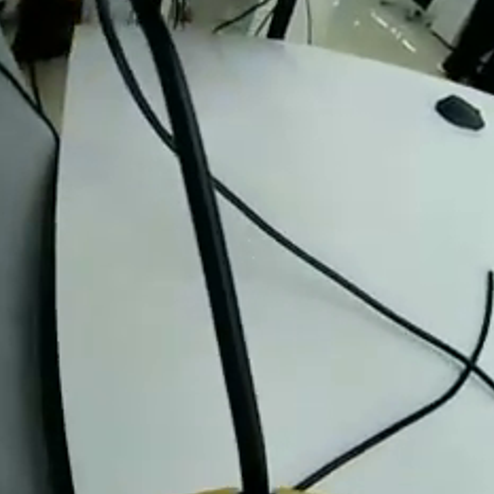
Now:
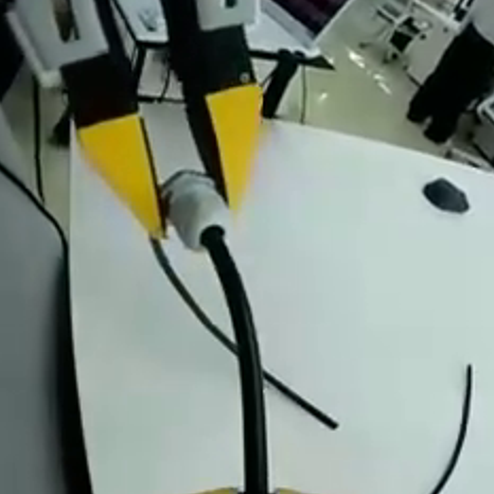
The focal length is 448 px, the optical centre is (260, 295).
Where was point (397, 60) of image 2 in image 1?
[420, 17]
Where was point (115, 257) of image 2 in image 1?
[106, 151]
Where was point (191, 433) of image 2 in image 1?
[172, 309]
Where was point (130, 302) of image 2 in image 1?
[118, 188]
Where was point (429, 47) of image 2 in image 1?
[452, 3]
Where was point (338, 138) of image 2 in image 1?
[345, 59]
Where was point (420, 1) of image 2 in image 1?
out of view
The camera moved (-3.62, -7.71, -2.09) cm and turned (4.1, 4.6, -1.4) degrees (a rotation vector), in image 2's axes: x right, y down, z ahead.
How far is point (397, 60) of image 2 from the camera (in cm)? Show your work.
Match in image 1: (420, 17)
Lens distortion: too large to triangulate
Depth ≈ 385.3 cm
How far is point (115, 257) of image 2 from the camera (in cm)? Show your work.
Match in image 1: (106, 151)
Lens distortion: too large to triangulate
Depth ≈ 41.0 cm
